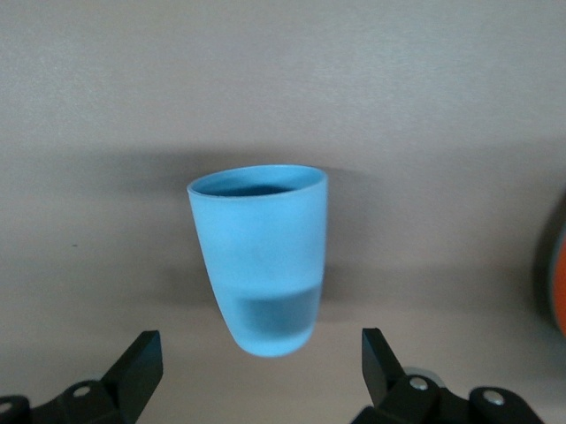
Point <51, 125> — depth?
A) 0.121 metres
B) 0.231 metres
B
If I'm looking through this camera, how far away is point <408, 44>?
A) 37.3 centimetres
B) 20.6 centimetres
B
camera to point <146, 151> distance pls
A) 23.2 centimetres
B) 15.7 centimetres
A
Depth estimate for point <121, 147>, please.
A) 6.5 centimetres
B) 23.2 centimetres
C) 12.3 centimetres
B
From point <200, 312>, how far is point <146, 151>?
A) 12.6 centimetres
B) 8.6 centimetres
A
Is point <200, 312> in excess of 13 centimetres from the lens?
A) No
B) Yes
B
